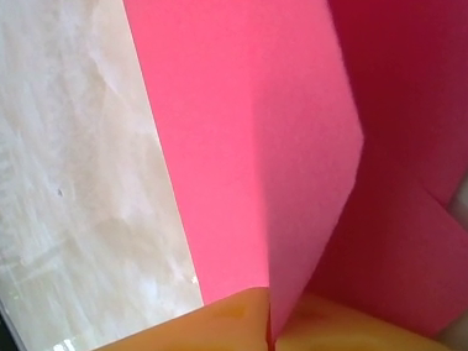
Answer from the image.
How distant is the paper at (x=246, y=72) from the gripper fingertips? Measure in centimetres. Use a full sentence.

The distance separating the paper at (x=246, y=72) from the fingertips is 4.6 cm.

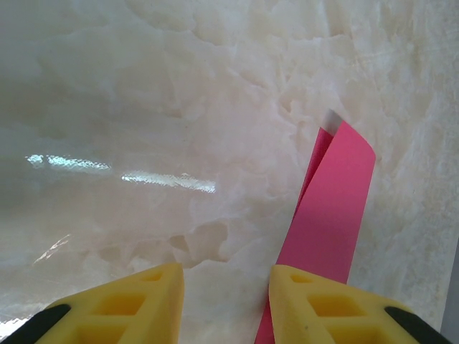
How distant is the paper at (x=330, y=208) from the gripper fingertips? Measure in centimetres. Use a full sentence.

The distance separating the paper at (x=330, y=208) from the fingertips is 17.7 cm.

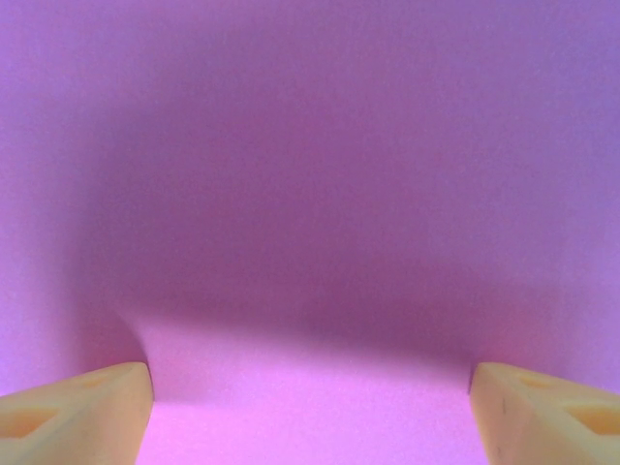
How distant is the paper at (x=310, y=194) from the gripper fingertips? Measure in centimetres. Use a full sentence.

The distance separating the paper at (x=310, y=194) from the fingertips is 4.7 cm.

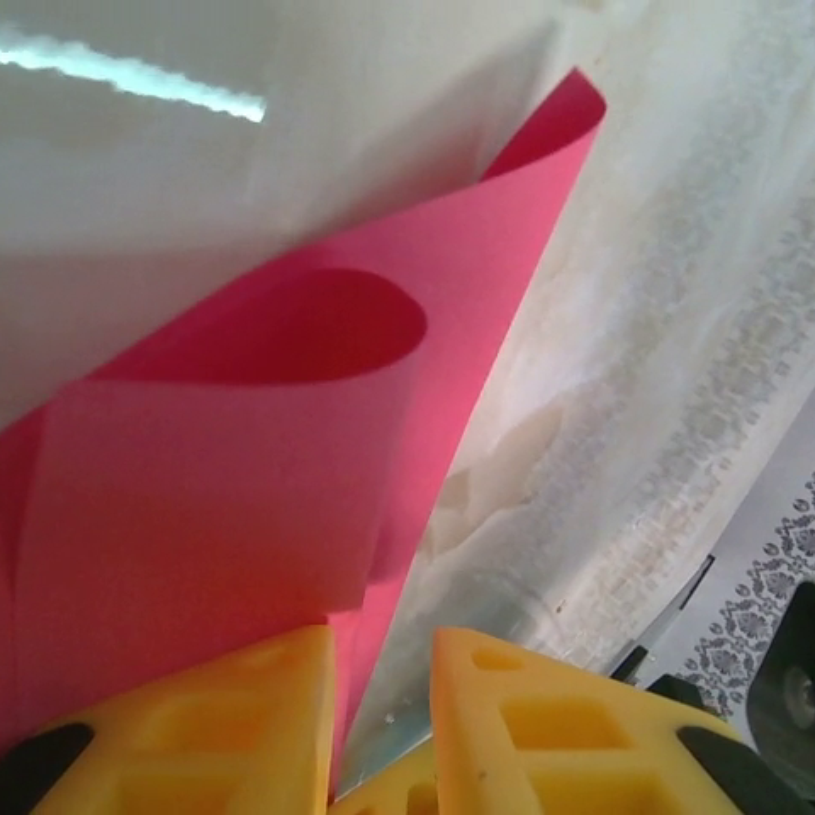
How distant is the paper at (x=236, y=442) from the gripper fingertips? Measure in centimetres. Use a full sentence.

The distance separating the paper at (x=236, y=442) from the fingertips is 4.8 cm.

